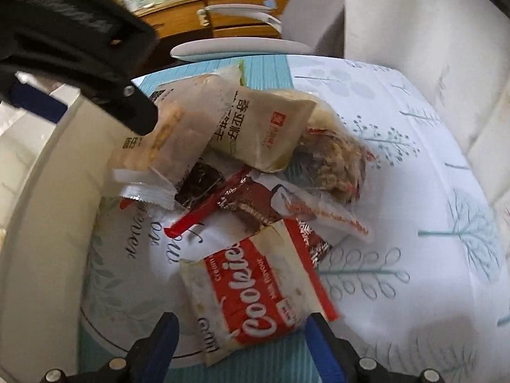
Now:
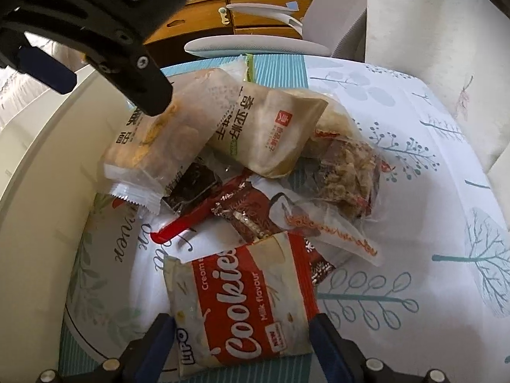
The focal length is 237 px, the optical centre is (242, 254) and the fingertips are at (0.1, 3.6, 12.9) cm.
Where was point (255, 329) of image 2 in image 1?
[268, 308]
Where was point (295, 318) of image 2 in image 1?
[303, 291]
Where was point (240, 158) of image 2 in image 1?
[240, 156]
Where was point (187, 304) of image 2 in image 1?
[204, 295]
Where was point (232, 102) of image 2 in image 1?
[228, 105]
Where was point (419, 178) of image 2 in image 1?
[401, 164]
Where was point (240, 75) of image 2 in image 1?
[232, 79]
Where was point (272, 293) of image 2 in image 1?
[278, 274]
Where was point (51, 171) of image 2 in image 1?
[61, 177]
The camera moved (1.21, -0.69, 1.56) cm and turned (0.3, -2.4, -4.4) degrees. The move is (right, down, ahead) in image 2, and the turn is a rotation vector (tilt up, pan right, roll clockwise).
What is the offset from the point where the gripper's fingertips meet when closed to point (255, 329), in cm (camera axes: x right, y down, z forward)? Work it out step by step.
In image 1: (268, 308)
Lens distortion: small
With the camera's turn undone = (268, 308) rotated by (-0.3, 2.4, 4.4) degrees = (274, 312)
Disparity in x = 274 − 255 = 19 px
Pixels from centre = 274 − 242 = 32 px
Depth = (focal length × move right − pixels from centre × move ahead) / disparity = (237 × 1.21 − 32 × 1.56) / 19 = (286.77 − 49.92) / 19 = 236.85 / 19 = 12.5 cm
Right of the camera = (x − centre x) × depth / focal length = (255 − 242) × 12.5 / 237 = 0.7 cm
Down from the camera = (y − centre y) × depth / focal length = (329 − 254) × 12.5 / 237 = 4.0 cm
From the fingertips = (right, down, depth) − fingertips = (0.7, 4.0, 12.5) − (0.1, 3.6, 12.9) = (0.6, 0.4, -0.4) cm
Between the fingers? yes
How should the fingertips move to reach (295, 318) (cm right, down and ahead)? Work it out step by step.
In image 1: (303, 291)
Lens distortion: small
With the camera's turn undone = (303, 291) rotated by (-0.3, 2.4, 4.4) degrees = (311, 298)
Disparity in y = 298 − 318 = -20 px
Pixels from centre = 298 − 254 = 44 px
Depth = (focal length × move down − pixels from centre × move ahead) / disparity = (237 × (-0.69) − 44 × 1.56) / (-20) = (-163.53 − 68.64) / (-20) = -232.17 / (-20) = 11.6 cm
Right of the camera ≈ 2.7 cm
Down from the camera ≈ 3.3 cm
From the fingertips = (right, down, depth) − fingertips = (2.7, 3.3, 11.6) − (0.1, 3.6, 12.9) = (2.6, -0.3, -1.3) cm
Between the fingers? maybe
